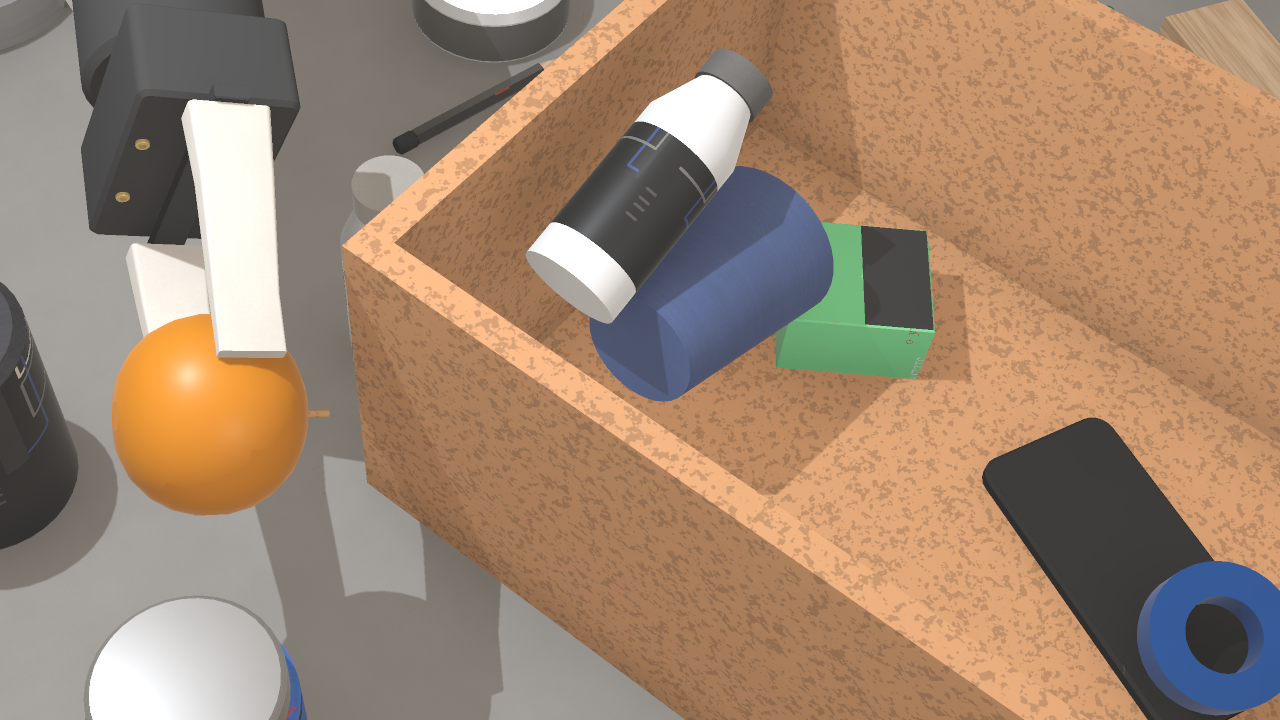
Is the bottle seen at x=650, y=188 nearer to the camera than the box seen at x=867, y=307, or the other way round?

bottle

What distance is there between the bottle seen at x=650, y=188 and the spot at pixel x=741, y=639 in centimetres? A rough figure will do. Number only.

18

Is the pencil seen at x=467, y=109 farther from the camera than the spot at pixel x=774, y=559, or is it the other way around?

pencil seen at x=467, y=109

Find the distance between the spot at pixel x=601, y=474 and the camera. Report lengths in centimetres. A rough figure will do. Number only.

58

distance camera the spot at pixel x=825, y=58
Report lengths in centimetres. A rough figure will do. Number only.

79

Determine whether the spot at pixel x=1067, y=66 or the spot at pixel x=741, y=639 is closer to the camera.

spot at pixel x=741, y=639

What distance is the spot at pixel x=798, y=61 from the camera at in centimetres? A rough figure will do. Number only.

81

